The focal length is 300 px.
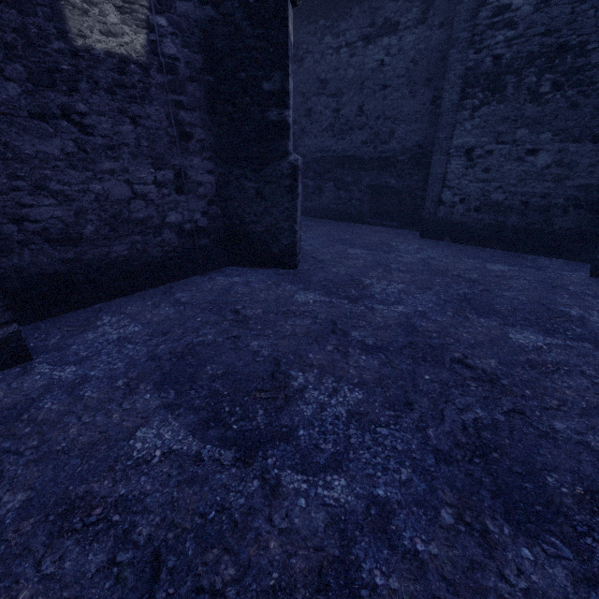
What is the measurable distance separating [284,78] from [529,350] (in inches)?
227

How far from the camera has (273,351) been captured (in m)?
3.89

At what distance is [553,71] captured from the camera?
6496 mm

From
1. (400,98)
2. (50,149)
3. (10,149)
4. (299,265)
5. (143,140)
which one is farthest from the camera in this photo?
(400,98)

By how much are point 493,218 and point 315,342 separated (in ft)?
22.9

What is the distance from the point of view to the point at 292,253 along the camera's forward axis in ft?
21.8

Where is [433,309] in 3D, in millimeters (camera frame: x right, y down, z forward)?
(2225, 163, 4961)

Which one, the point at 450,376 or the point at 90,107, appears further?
the point at 90,107

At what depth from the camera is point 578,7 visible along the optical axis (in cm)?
599

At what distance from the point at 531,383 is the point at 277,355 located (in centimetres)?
289

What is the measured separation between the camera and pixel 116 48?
443 cm

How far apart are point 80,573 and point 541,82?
34.5 feet

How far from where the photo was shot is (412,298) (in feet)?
17.6

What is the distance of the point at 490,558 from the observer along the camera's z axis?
1858mm

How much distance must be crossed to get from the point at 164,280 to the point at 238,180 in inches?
99.5

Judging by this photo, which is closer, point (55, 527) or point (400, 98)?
point (55, 527)

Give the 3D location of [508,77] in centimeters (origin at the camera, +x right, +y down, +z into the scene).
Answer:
(489, -519, 700)

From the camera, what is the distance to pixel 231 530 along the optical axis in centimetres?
201

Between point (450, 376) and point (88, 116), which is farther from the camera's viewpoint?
point (88, 116)

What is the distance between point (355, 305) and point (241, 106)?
13.9 ft

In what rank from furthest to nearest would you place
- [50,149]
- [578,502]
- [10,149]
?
[50,149] → [10,149] → [578,502]

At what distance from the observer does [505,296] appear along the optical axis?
214 inches

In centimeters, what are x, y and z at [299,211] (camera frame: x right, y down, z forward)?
(-1, -188, 645)
